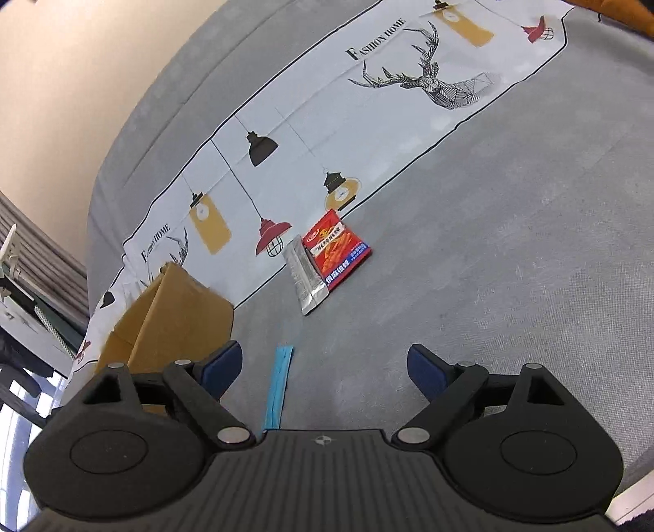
### The spot at pixel [273, 264] further away than the spot at pixel [476, 163]? Yes or no?
yes

### The spot at pixel [326, 170] further away than the spot at pixel [570, 387]? Yes or no?
yes

### The spot at pixel [404, 118] further away than the spot at pixel [125, 263]? Yes or no?
no

### How far is the spot at pixel [324, 46] from me, looking through this camera?
Approximately 440 mm.

### The spot at pixel [125, 263] to the spot at pixel [324, 46], how far?
Somewhere around 668 mm.

